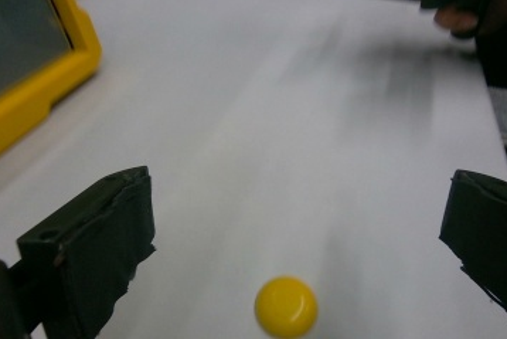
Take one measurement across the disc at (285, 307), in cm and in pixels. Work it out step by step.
Real span: about 3.0 cm
Edge pixels: (254, 307), (317, 307)
Span in the image = 317 - 254 = 63 px
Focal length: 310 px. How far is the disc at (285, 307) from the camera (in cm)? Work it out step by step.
Distance from the camera = focal length * real span / span in the image = 310 * 3.0 / 63 = 14.8 cm
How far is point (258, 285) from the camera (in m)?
0.156
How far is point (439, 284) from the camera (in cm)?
15.9
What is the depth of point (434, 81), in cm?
28.6
